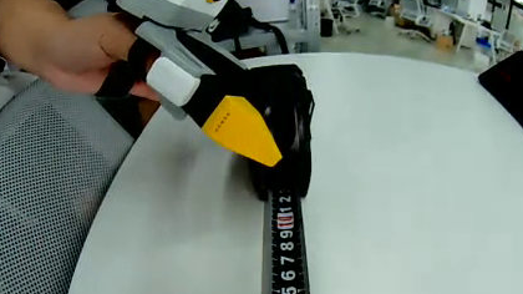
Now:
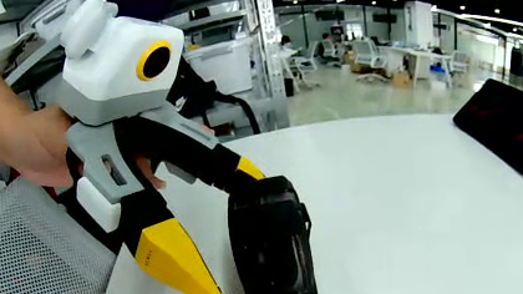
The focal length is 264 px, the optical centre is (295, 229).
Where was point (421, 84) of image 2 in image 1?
[464, 51]
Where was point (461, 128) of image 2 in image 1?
[485, 87]
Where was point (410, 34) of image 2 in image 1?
[462, 2]
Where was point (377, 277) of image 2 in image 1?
[371, 174]
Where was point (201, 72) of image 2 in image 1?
out of view
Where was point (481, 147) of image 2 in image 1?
[500, 107]
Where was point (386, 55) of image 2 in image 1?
[433, 16]
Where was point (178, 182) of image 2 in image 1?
hidden
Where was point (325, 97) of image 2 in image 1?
[363, 44]
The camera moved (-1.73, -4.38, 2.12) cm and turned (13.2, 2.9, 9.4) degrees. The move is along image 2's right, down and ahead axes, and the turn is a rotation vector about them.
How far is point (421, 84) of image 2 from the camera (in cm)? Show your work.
In image 1: (464, 51)
Lens distortion: too large to triangulate
Depth ≈ 347.8 cm
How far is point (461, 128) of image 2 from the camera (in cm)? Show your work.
In image 1: (485, 87)
Lens distortion: too large to triangulate
Depth ≈ 43.1 cm
